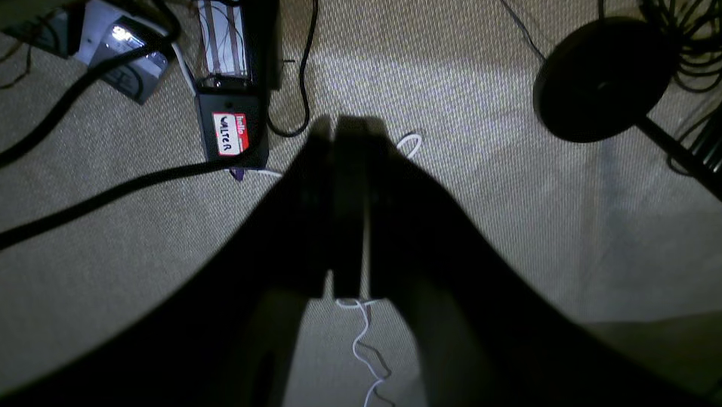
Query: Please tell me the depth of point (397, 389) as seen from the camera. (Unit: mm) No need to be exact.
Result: 1356 mm
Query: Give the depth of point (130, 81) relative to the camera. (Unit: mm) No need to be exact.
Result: 662 mm
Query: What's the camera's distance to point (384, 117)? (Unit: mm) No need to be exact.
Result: 704 mm
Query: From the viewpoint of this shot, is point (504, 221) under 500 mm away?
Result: No
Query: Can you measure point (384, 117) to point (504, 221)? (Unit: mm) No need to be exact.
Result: 349 mm
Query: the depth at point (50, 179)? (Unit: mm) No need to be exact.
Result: 796 mm
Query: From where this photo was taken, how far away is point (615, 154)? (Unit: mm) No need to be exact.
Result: 769 mm
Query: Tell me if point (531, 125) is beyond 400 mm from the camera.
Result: Yes
